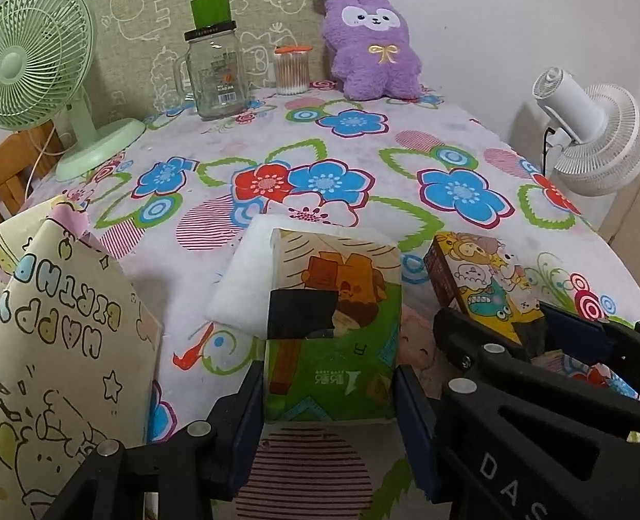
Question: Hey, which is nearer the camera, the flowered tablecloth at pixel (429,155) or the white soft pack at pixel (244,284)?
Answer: the white soft pack

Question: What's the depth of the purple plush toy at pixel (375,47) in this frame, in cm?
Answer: ~37.1 cm

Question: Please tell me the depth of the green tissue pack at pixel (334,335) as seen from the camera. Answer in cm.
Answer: ~10.7 cm

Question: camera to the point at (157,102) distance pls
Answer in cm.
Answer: ~47.8 cm

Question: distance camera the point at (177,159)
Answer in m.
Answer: ~0.318 m

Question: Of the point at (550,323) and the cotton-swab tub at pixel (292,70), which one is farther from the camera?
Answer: the cotton-swab tub at pixel (292,70)

